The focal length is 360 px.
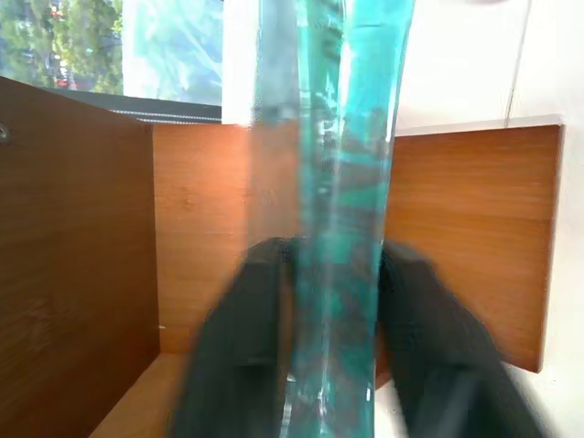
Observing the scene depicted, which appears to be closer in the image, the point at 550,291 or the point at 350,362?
the point at 350,362

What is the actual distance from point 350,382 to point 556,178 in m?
0.198

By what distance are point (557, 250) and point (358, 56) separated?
21.0 centimetres

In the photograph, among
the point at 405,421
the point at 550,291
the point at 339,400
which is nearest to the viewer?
the point at 405,421

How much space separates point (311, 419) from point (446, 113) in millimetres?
240

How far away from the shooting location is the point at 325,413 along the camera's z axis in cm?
8.9

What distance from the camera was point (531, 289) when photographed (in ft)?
0.734

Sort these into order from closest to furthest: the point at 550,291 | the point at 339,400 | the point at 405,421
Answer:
the point at 405,421, the point at 339,400, the point at 550,291

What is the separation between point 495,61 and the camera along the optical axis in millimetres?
237

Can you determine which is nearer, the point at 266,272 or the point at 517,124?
the point at 266,272

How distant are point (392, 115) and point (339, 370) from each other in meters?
0.060

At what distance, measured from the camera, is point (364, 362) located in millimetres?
84

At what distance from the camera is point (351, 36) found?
74 mm

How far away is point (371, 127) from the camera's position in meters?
0.077

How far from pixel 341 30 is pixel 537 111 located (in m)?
0.204

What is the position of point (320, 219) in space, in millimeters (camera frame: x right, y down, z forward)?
(6, 0, 82)

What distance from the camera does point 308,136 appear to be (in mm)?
84

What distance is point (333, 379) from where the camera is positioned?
0.086 m

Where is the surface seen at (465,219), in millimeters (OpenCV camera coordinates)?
(120, 0, 249)

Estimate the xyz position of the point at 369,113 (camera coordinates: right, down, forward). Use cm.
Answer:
(1.6, -2.2, 7.7)

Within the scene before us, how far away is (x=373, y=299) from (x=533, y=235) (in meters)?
0.191

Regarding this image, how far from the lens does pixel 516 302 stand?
231 mm
